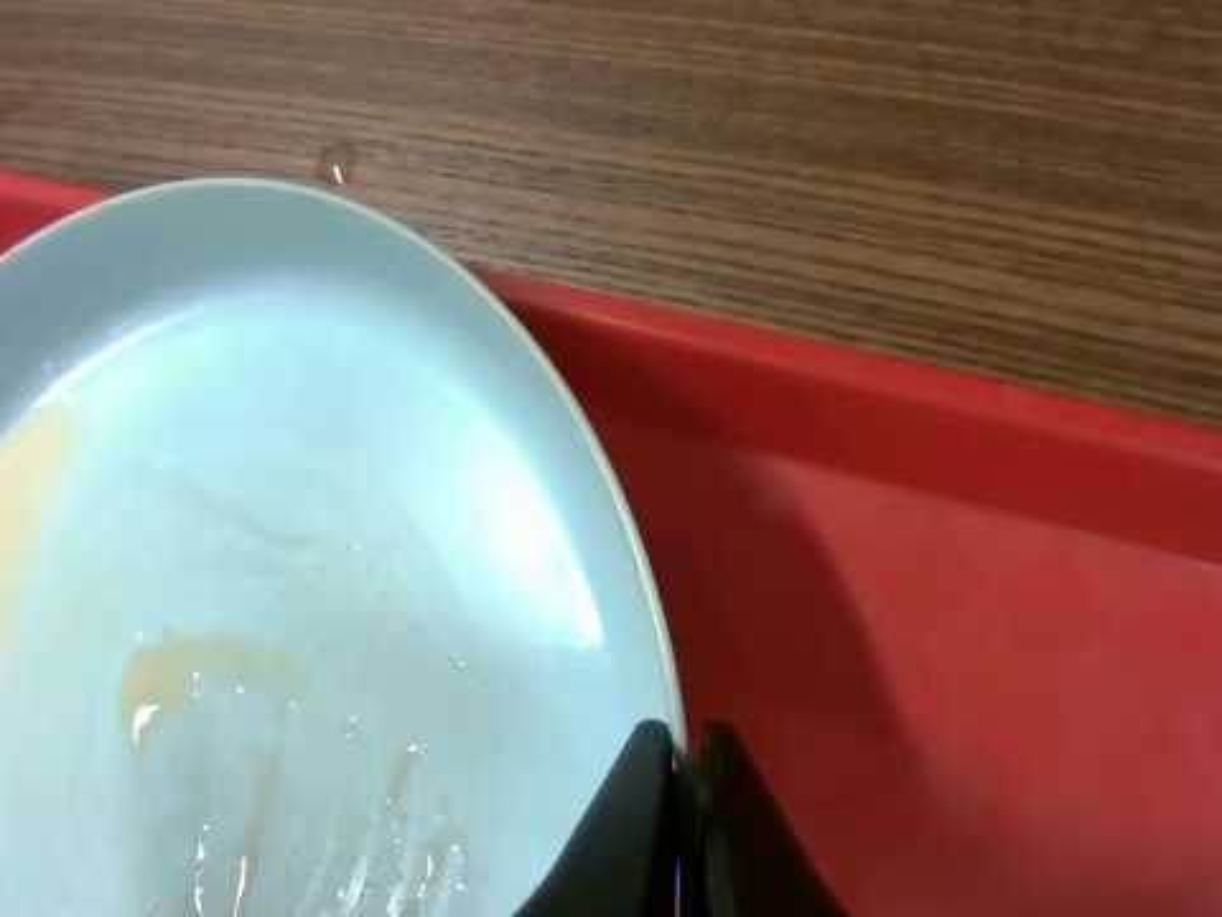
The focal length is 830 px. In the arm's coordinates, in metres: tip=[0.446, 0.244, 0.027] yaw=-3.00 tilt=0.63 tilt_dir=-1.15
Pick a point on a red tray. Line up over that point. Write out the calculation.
Red tray: at (1090, 645)
Where the gripper would land: (726, 721)
Error right in the picture ≈ 0.052 m
Error up in the picture ≈ 0.012 m
Picture right, in the arm's axes = (cos(yaw), sin(yaw)) = (cos(-3.00), sin(-3.00)) = (-0.990, -0.141)
Picture up, in the arm's axes = (-sin(yaw), cos(yaw)) = (0.141, -0.990)
Move = error right × picture right + error up × picture up = 0.052 × (-0.990, -0.141) + 0.012 × (0.141, -0.990) = (-0.050, -0.019) m
New position = tip + move = (0.446, 0.244) + (-0.050, -0.019) = (0.396, 0.225) m
Length of the move = √((-0.050)² + (-0.019)²) = 0.053 m
Lined up before moving (within 0.02 m)? 0.053 ≥ 0.02, so no
